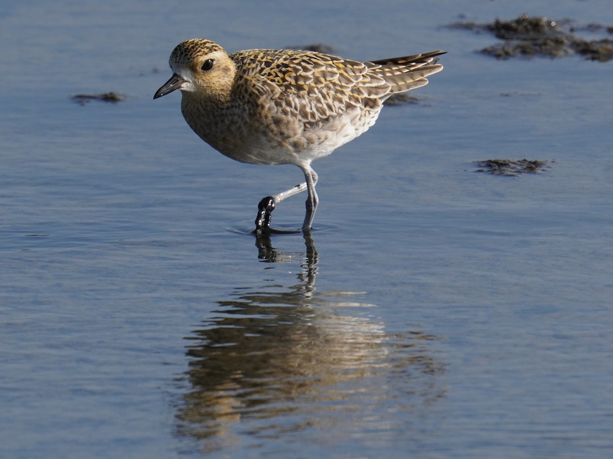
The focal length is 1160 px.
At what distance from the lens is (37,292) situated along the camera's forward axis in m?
7.73

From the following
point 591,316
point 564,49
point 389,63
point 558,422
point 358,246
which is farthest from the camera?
point 564,49

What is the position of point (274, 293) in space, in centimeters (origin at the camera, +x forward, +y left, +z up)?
(786, 22, -43)

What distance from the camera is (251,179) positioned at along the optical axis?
34.6 ft

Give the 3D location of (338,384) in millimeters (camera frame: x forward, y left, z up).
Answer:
(6324, -175, -846)

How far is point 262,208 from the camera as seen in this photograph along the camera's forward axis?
9280 millimetres

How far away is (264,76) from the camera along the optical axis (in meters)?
9.48

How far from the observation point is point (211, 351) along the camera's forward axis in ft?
22.4

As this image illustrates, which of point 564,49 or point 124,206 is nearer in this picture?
point 124,206

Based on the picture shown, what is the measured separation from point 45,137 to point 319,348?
5410 mm

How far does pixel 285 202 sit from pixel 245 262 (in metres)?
2.01

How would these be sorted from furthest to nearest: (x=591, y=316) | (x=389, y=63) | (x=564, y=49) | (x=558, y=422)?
(x=564, y=49)
(x=389, y=63)
(x=591, y=316)
(x=558, y=422)

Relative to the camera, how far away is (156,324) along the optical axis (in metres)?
7.20

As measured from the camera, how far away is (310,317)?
292 inches

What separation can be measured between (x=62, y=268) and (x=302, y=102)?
2490 mm

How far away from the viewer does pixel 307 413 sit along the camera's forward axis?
5920 mm

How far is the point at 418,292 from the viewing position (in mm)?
7762

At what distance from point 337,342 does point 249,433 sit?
4.64ft

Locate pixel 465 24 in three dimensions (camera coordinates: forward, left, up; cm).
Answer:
(1514, -208, 268)

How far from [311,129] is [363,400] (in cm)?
387

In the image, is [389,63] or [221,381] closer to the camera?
[221,381]

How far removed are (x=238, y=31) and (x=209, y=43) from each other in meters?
5.06

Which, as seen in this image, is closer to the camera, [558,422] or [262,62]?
[558,422]
